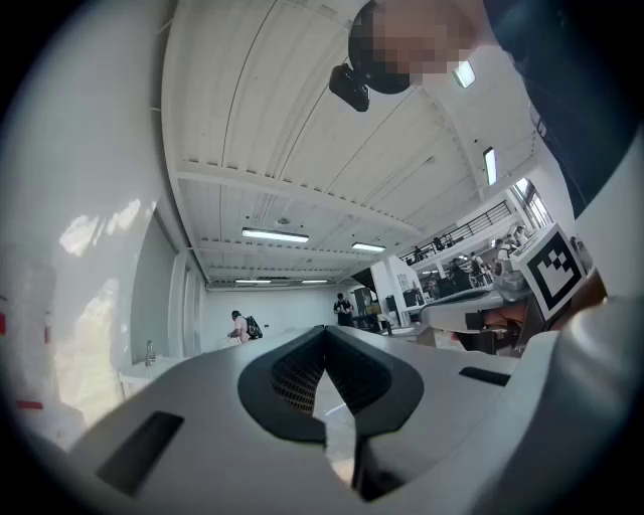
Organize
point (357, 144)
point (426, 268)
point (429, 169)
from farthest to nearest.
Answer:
1. point (426, 268)
2. point (429, 169)
3. point (357, 144)

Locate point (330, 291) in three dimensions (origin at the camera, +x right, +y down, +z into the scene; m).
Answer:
(0.340, 1.548, 6.549)

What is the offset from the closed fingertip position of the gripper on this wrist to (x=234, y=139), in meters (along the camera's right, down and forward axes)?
(-0.964, -1.327, 1.170)

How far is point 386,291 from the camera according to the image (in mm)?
5973

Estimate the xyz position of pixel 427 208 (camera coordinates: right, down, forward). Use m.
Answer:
(2.545, -1.156, 3.206)

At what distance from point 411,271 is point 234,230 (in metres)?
8.38

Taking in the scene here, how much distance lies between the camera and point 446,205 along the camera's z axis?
124.76 inches

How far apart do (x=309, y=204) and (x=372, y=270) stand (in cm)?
450.7

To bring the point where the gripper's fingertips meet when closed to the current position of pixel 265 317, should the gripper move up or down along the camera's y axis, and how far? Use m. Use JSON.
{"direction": "down", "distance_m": 2.190}

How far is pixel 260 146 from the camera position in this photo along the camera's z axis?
4.741ft

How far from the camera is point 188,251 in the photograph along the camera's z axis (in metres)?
2.68

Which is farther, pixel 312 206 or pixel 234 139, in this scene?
pixel 312 206

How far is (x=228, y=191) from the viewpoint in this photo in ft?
6.25

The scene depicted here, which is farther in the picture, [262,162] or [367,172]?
[367,172]

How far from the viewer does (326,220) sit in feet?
10.11

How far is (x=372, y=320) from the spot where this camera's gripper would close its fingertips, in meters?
6.23

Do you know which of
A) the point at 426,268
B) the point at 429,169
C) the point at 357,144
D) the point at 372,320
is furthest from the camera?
the point at 426,268

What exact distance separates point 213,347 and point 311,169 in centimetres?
602.5

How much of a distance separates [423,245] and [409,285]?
3649 mm

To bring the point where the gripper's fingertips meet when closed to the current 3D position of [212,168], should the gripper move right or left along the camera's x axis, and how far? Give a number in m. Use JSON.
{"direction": "left", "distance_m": 1.327}

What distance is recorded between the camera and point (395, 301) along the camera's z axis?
16.229 ft

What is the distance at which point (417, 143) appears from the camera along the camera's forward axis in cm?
161.9

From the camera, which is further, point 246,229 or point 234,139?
point 246,229

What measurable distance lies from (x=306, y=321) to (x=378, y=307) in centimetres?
295.2

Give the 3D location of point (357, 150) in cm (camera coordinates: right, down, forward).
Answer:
(44.9, -136.1, 170.4)

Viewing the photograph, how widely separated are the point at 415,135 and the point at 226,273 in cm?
564.2

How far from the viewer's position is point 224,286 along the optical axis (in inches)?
193.26
